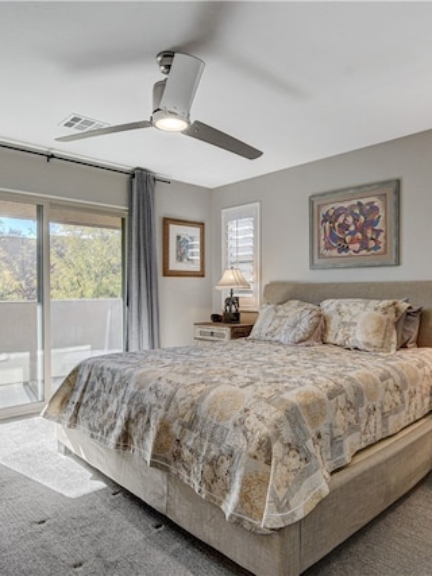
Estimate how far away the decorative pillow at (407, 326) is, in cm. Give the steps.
Endpoints: (411, 305), (405, 348)
Physical size ≈ 35.1 cm
Size in pixels = √((411 - 405)² + (348 - 305)²) = 43 px
Focal length ≈ 410 px
Distance = focal length · physical size / size in pixels = 410 · 35.1 / 43 = 334.7 cm
